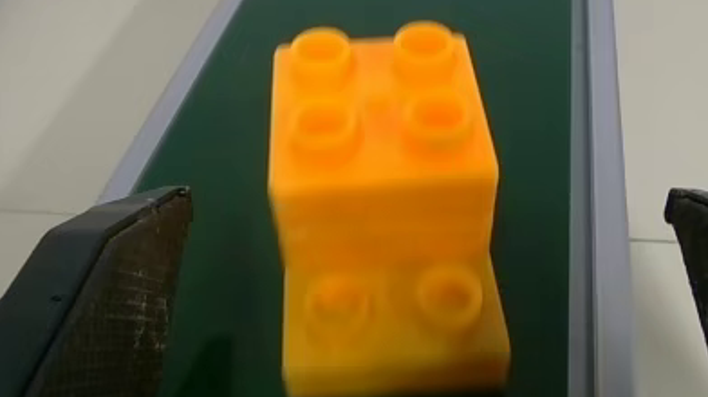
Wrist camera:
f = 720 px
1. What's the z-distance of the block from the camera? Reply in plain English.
The distance from the camera to the block is 0.092 meters.
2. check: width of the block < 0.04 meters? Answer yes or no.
Yes.
